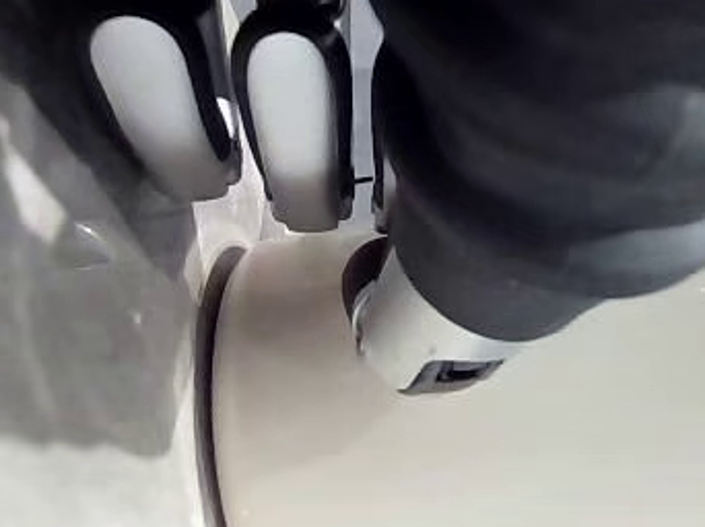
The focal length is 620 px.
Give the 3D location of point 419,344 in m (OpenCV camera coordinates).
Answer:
(0.010, 0.012, 0.096)

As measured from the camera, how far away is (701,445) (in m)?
0.110

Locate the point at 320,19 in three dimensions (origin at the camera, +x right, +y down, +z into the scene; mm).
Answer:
(-5, -36, 91)

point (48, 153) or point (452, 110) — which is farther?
point (48, 153)

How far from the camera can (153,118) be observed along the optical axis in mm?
98

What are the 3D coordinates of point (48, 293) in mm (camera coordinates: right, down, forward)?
(-40, 4, 85)

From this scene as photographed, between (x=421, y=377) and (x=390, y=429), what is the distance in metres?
0.017

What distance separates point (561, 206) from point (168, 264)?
0.267 ft

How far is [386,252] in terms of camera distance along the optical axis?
10.0 cm

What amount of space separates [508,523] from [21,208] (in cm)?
9.8

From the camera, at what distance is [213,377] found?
0.129 m

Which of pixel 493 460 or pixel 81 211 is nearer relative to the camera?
pixel 81 211

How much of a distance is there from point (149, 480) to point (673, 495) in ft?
0.298

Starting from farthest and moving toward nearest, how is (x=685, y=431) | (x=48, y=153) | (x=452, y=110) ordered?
(x=685, y=431) > (x=48, y=153) > (x=452, y=110)

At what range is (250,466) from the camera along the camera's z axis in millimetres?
123

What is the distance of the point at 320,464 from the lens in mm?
120

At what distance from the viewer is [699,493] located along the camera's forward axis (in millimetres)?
113

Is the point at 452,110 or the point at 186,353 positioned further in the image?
the point at 186,353

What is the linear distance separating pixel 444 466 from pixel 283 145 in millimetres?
65

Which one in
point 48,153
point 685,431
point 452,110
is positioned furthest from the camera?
point 685,431

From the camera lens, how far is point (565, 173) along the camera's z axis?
6.0 centimetres

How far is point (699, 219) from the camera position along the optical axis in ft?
0.208

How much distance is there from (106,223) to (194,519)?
0.058m
